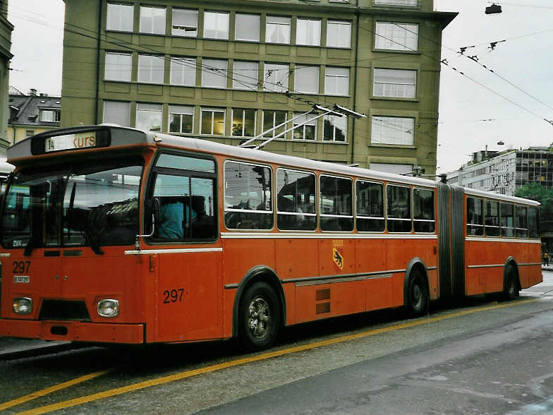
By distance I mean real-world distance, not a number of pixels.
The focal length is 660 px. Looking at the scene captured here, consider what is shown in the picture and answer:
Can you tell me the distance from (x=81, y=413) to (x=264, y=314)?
373cm

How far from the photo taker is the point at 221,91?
32660mm

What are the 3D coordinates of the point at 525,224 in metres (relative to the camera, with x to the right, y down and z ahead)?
(7.07, 0.49, 18.87)

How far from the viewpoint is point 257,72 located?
1087 inches

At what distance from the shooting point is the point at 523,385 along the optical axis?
6738 millimetres

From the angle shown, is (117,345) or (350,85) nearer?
(117,345)

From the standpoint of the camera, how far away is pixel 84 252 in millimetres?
7224

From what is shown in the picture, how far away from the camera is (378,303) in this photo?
12.0 metres

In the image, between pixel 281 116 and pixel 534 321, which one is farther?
pixel 281 116

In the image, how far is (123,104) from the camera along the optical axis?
1104 inches

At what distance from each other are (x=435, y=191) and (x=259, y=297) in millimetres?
6818

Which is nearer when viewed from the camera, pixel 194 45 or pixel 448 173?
pixel 448 173

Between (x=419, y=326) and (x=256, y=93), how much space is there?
2158 centimetres

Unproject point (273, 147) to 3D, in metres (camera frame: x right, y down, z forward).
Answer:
(-0.16, -3.09, 33.91)

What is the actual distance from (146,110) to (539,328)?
77.3 feet

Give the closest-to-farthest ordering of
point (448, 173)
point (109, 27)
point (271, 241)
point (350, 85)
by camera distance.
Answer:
1. point (271, 241)
2. point (448, 173)
3. point (109, 27)
4. point (350, 85)

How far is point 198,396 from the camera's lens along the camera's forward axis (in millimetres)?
6122

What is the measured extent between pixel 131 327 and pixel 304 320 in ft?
11.5

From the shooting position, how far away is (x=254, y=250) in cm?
881

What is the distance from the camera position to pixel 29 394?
6.26 metres

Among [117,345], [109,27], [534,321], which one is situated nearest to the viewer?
[117,345]

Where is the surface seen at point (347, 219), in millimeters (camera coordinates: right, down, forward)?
(1185, 206, 11091)

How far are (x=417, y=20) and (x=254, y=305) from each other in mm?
13467
